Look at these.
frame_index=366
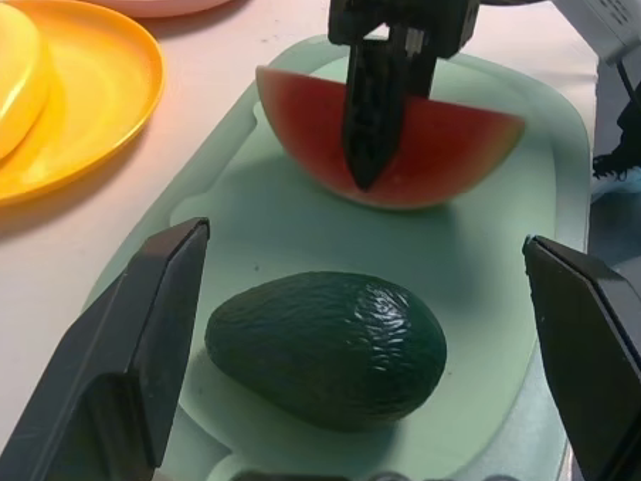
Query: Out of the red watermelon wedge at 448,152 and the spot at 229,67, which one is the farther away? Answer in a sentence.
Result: In terms of distance to the camera, between the red watermelon wedge at 448,152 and the spot at 229,67 the larger belongs to the spot at 229,67.
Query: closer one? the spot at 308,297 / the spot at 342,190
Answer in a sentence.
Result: Between the spot at 308,297 and the spot at 342,190, the one closer to the camera is the spot at 308,297.
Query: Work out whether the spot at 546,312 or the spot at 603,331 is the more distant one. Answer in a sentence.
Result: Of the two, the spot at 546,312 and the spot at 603,331, the farther is the spot at 546,312.
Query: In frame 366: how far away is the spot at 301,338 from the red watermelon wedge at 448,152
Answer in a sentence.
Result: The distance of the red watermelon wedge at 448,152 from the spot at 301,338 is about 12 cm.
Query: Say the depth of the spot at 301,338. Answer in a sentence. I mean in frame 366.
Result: The depth of the spot at 301,338 is 19 cm.
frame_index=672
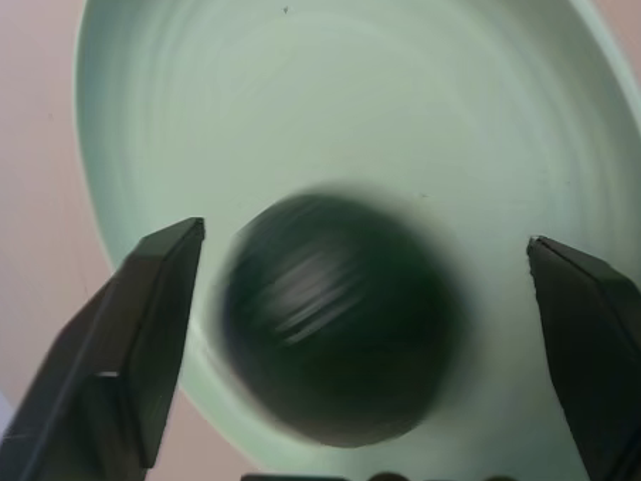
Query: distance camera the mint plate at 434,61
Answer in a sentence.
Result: The camera is separated from the mint plate at 434,61 by 14 cm.
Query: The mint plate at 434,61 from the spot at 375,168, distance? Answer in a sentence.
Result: The direct distance between the mint plate at 434,61 and the spot at 375,168 works out to 4 cm.
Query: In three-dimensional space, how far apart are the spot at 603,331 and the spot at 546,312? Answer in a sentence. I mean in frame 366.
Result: As the crow flies, the spot at 603,331 to the spot at 546,312 is 2 cm.
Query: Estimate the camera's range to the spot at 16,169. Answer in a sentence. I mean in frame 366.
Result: The picture puts the spot at 16,169 at a depth of 31 cm.
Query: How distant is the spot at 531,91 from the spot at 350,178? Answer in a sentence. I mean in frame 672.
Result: Going straight from the spot at 350,178 to the spot at 531,91 covers 6 cm.
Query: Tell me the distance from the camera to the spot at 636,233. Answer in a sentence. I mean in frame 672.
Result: The distance from the camera to the spot at 636,233 comes out to 12 cm.
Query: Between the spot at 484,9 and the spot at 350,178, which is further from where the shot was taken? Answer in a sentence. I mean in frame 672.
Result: Between the spot at 484,9 and the spot at 350,178, the one that lies farther from the camera is the spot at 350,178.
